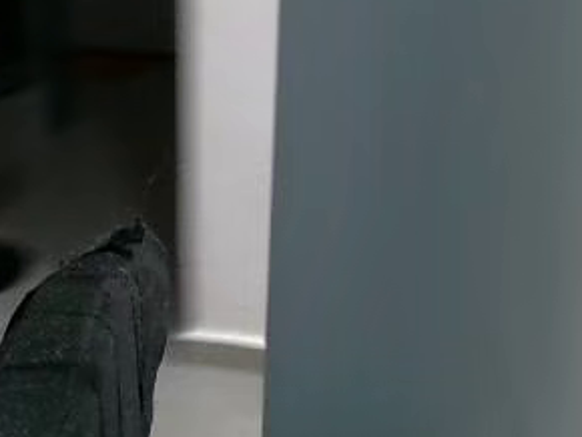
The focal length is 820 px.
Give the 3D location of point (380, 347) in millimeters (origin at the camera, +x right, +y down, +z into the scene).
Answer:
(7, 10, 62)

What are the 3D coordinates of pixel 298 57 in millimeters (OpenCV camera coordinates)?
(1, -12, 62)

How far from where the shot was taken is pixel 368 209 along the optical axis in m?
0.061

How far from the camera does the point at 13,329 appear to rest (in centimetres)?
8.0

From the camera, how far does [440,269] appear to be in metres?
0.058

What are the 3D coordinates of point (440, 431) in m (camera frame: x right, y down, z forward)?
(0.011, 0.016, 0.062)

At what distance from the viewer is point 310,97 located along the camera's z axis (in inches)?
2.63

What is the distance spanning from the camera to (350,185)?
6.2 cm

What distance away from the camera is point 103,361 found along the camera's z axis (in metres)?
0.075

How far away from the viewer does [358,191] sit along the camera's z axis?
0.061 metres

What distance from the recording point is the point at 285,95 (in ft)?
0.225

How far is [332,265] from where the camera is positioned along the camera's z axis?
6.4 cm
